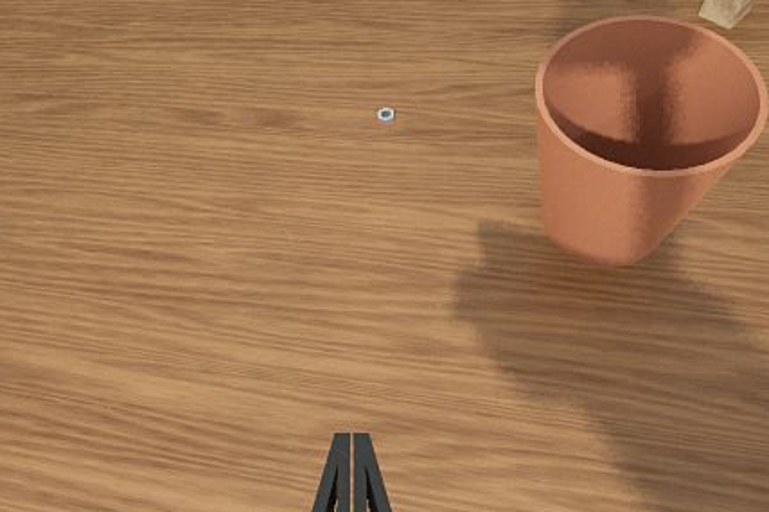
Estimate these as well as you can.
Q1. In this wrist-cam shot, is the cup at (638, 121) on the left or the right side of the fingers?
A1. right

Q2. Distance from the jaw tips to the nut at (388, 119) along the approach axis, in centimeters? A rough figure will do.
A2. 29 cm

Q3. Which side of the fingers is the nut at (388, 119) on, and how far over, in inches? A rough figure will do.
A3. right by 1 in

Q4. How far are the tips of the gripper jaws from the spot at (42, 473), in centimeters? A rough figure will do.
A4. 25 cm

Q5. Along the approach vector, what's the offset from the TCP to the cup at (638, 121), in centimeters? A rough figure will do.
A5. 21 cm

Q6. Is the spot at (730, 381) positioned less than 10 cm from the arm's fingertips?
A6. no

